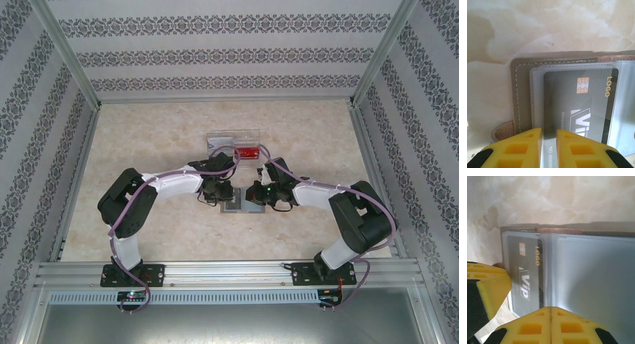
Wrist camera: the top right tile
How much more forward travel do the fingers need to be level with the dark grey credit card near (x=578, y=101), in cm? Still 1.5 cm.
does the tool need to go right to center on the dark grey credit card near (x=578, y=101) yes
